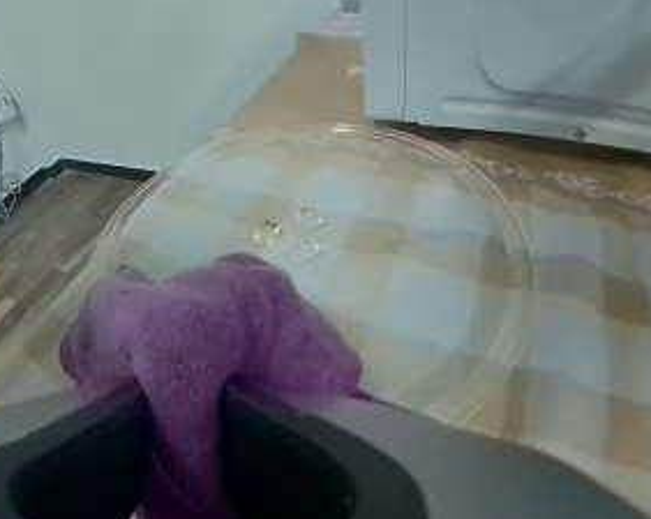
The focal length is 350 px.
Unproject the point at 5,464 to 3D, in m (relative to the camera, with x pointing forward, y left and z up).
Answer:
(0.043, 0.054, -0.042)

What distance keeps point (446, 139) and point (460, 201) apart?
0.070 metres

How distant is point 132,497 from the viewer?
87 mm

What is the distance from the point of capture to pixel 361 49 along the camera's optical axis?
43.4 cm

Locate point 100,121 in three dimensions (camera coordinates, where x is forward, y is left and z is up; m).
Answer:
(1.302, 1.017, 0.652)

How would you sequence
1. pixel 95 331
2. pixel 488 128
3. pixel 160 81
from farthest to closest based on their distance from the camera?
pixel 160 81 > pixel 488 128 > pixel 95 331

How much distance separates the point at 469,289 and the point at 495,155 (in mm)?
127

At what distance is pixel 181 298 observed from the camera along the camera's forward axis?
99 mm

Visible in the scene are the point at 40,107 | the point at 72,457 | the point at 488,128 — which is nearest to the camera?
the point at 72,457

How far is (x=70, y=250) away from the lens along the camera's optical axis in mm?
1224

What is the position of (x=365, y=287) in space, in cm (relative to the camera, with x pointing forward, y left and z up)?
(18.7, -2.1, -1.4)

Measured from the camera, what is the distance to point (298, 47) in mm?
478

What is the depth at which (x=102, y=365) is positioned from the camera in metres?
0.093

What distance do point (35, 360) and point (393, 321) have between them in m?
0.190

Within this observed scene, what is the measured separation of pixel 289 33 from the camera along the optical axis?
34.91 inches

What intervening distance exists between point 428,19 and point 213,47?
1.008m

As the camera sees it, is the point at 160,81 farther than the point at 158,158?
No

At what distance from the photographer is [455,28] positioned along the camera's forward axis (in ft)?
0.680

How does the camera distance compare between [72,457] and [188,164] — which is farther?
[188,164]

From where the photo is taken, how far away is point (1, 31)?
0.979 m

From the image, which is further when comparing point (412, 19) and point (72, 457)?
point (412, 19)

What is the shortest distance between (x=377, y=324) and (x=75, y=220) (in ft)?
5.554

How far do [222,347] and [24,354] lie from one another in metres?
0.147
